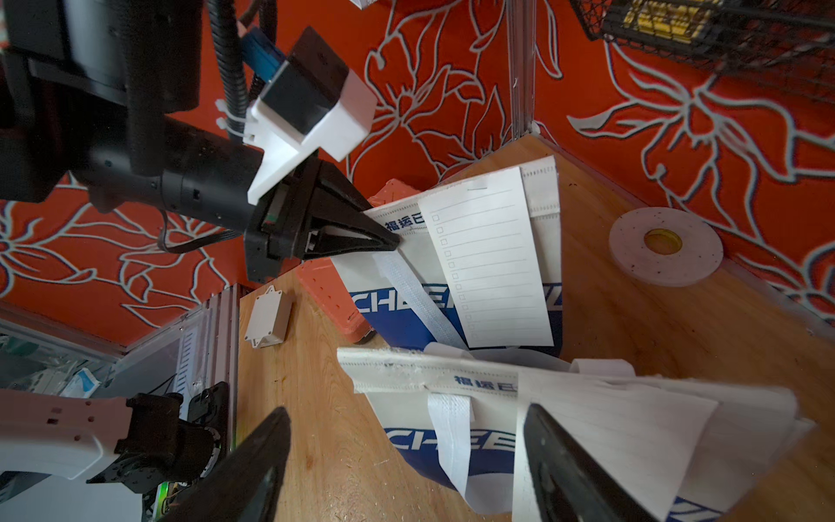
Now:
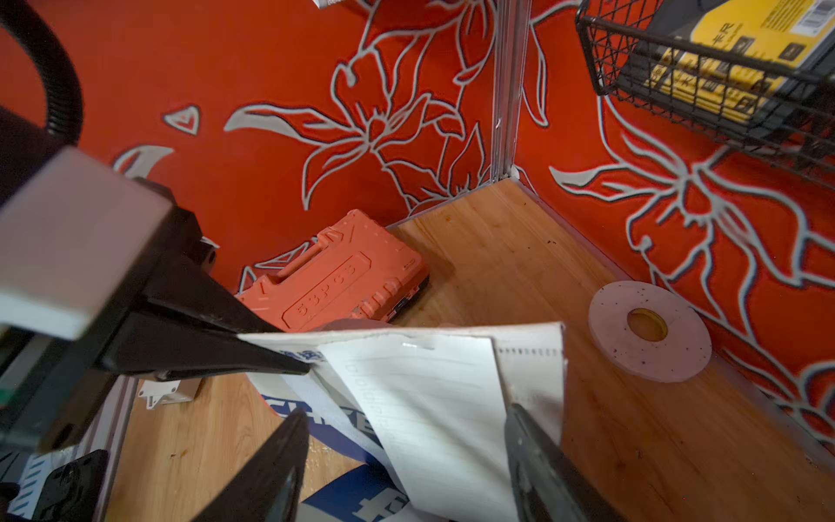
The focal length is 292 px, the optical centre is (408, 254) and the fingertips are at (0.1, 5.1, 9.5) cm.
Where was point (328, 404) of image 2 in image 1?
[407, 277]
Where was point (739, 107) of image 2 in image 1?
[687, 32]
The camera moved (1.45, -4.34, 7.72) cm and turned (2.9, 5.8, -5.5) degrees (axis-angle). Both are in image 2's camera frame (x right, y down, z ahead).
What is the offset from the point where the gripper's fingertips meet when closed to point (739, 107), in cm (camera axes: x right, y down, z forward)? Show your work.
Match in image 1: (687, 32)
Lens distortion: small
With the camera's turn undone = (687, 32) rotated by (-2.9, -5.8, 5.5) degrees = (644, 95)
Parallax in x = 644 - 739 = -95 px
Pixels from centre = 644 - 408 = 236 px
Depth = (focal length * move right - pixels from centre * move ahead) / parallax = (292 * 1.45 - 236 * 7.72) / (-95) = (423.4 - 1821.92) / (-95) = -1398.52 / (-95) = 14.7 cm
Right of the camera ~ 16.7 cm
Down from the camera ~ -6.9 cm
Offset = (right, down, depth) - fingertips = (16.7, -6.9, 14.7) - (0.1, 5.1, 9.5) = (16.6, -12.0, 5.2) cm
Is that point where the fingertips would close? no
